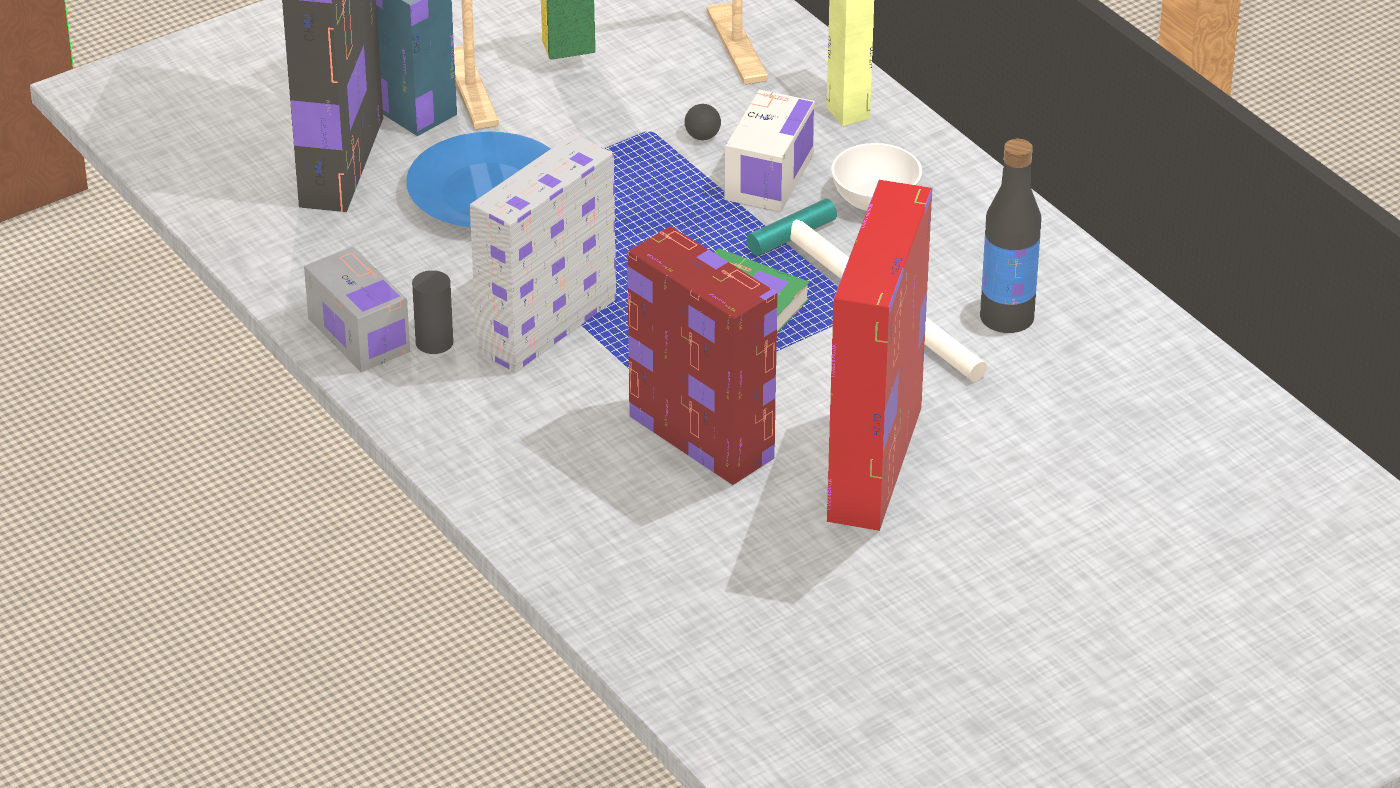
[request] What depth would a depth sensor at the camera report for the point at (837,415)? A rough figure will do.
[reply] From where the picture was taken, the point at (837,415) is about 3.9 metres away.
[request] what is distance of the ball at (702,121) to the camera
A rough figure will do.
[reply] From the look of it, the ball at (702,121) is 4.5 metres from the camera.
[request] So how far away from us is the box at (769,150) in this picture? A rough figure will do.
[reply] The camera sees the box at (769,150) at a depth of 4.4 metres.
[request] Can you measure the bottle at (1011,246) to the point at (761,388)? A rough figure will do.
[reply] A string stretched from the bottle at (1011,246) to the point at (761,388) would measure 0.4 metres.
